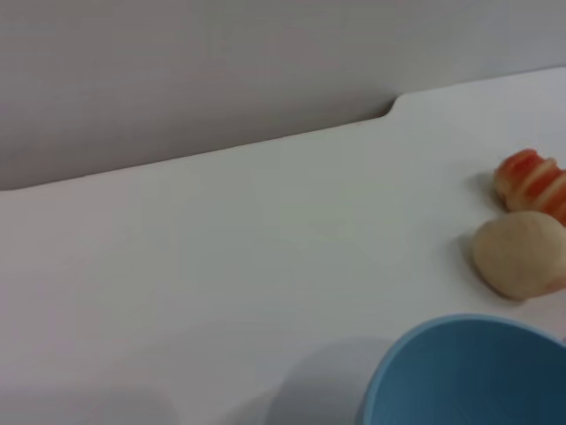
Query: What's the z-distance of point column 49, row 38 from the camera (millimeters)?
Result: 271 mm.
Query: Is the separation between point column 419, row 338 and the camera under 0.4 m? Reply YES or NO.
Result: YES.
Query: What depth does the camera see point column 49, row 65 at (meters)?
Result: 0.283 m.
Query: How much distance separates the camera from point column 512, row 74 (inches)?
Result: 24.5 in.
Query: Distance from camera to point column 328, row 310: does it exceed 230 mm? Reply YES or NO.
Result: YES.
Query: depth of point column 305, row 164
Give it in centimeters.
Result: 39.1 cm.
